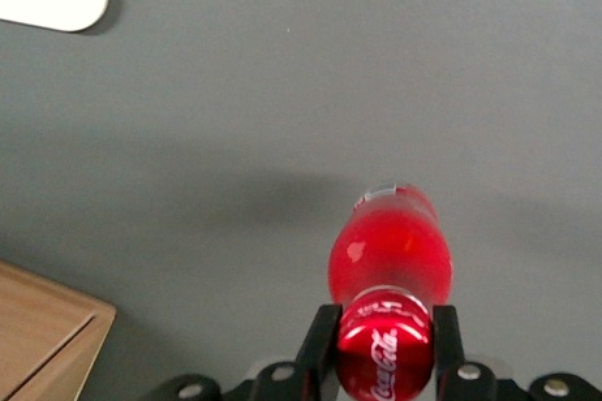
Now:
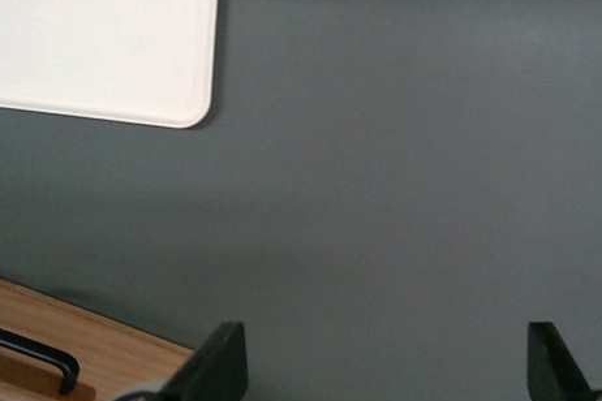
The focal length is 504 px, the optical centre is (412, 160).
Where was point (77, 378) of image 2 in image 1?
out of view
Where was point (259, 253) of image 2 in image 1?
[170, 191]
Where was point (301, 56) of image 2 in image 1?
out of view
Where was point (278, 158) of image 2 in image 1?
[193, 77]
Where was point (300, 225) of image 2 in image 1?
[219, 161]
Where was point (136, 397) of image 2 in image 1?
on the gripper
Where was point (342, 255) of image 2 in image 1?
[268, 199]
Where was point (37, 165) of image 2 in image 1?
out of view
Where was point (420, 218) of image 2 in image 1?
[363, 160]
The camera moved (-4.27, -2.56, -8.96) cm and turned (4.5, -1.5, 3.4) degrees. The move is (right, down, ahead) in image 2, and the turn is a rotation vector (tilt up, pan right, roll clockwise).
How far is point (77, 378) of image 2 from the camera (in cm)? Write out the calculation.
Match in image 1: out of view, so can't triangulate
Depth ≈ 47.1 cm
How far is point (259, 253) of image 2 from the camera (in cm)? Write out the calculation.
Match in image 1: (170, 191)
Lens distortion: small
Without the rotation = (170, 191) rotated by (-4.5, 1.5, -3.4) degrees = (187, 244)
Disparity in x = 187 - 259 = -72 px
Pixels from centre = 187 - 412 = -225 px
Depth = (focal length × move right - pixels from centre × move ahead) / disparity = (504 × (-4.27) - (-225) × (-8.96)) / (-72) = (-2152.08 - 2016) / (-72) = -4168.08 / (-72) = 57.9 cm
